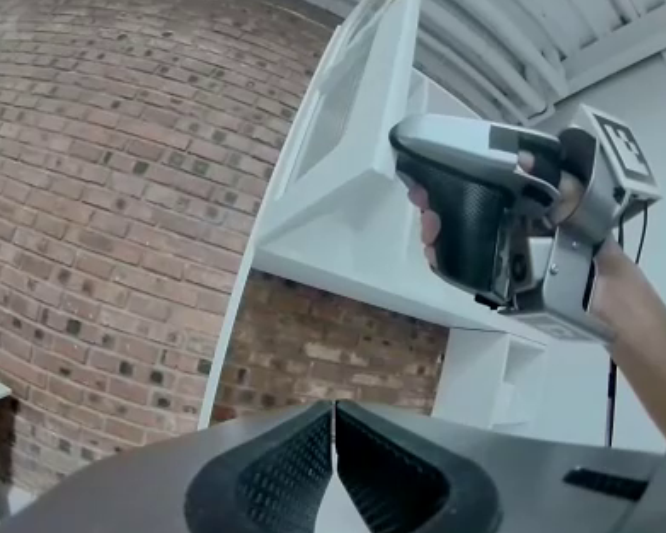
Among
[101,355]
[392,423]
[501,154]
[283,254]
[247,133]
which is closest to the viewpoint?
[392,423]

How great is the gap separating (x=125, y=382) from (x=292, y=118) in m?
0.943

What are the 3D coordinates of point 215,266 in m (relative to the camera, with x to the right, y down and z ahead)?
(-0.318, -0.001, 0.659)

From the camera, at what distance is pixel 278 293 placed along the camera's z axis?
0.712m

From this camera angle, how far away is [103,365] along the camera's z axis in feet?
1.673

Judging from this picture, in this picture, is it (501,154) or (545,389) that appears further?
(545,389)

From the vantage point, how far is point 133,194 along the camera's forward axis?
1.942 feet

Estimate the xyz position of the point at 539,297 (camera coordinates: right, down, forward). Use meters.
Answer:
(0.116, 0.016, 0.122)

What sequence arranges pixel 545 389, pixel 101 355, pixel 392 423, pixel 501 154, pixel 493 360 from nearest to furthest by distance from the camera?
pixel 392 423
pixel 501 154
pixel 101 355
pixel 493 360
pixel 545 389

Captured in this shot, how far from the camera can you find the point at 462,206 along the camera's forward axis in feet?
0.538

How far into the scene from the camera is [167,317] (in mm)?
595

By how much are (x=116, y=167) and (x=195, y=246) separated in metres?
0.335

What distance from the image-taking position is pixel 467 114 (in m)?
0.712

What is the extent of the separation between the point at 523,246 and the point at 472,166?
2.24 inches

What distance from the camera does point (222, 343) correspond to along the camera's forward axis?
367mm

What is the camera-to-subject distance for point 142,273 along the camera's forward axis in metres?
0.582

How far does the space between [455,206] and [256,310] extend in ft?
2.028

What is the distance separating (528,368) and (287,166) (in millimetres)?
985

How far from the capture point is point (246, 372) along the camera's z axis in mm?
653

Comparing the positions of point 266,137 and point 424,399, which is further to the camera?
point 424,399

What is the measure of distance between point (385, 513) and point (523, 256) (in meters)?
0.149

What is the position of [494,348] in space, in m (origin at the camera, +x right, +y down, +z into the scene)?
(0.472, 0.235, 0.656)

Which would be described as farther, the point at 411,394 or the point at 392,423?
the point at 411,394
